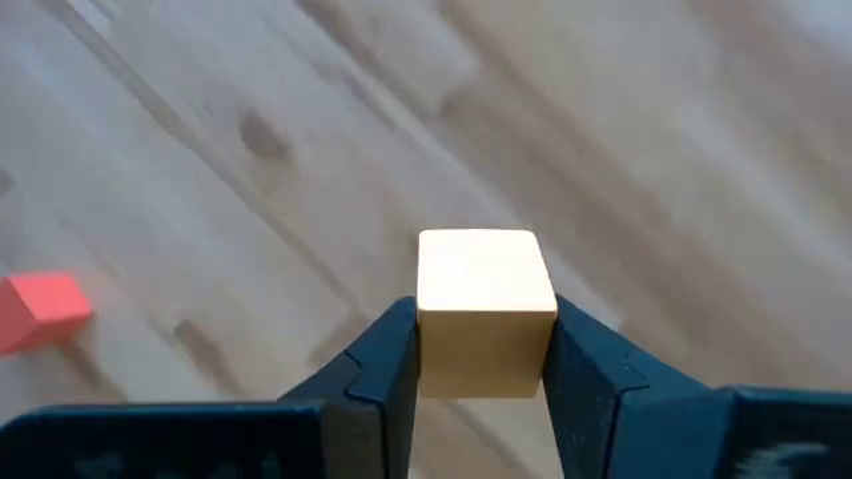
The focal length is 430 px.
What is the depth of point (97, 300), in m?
0.238
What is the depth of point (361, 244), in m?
0.225
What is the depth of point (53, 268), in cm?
24.1
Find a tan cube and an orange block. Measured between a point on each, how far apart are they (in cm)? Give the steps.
Tan cube: at (486, 300), depth ≈ 9.0 cm
Orange block: at (45, 308), depth ≈ 21.4 cm
Gap across the image ≈ 20.7 cm
Depth gap = 21.4 - 9.0 = 12.4 cm
Distance = sqrt(gap across the image^2 + depth gap^2) = sqrt(20.7^2 + 12.4^2) = 24.1 cm
